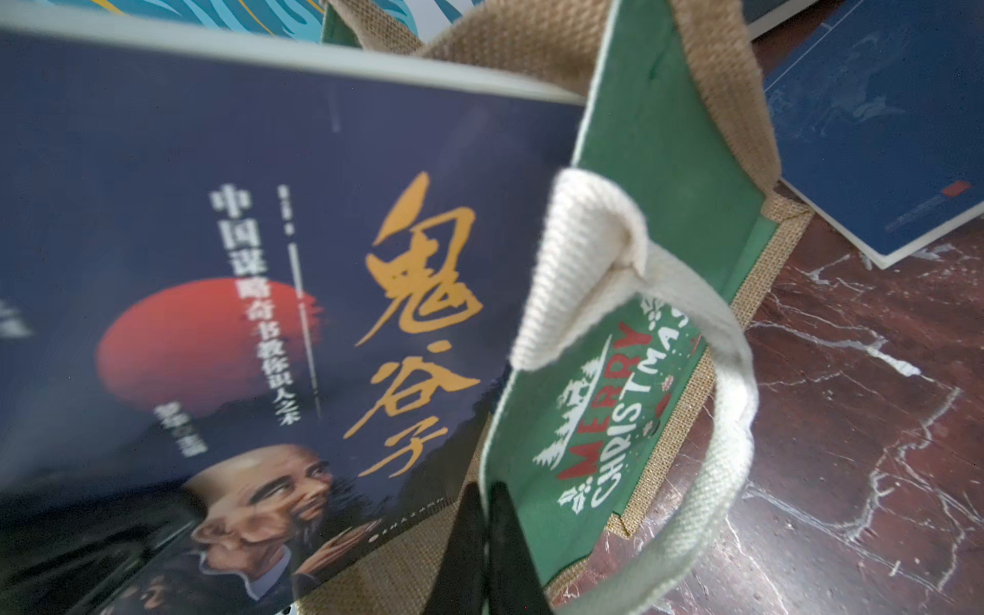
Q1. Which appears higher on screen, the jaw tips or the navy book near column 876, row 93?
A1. the navy book near column 876, row 93

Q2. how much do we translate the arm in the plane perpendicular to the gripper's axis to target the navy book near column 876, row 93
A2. right: 217 mm, up: 99 mm

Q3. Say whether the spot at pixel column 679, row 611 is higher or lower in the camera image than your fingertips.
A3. lower

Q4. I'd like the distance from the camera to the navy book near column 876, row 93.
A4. 192 mm

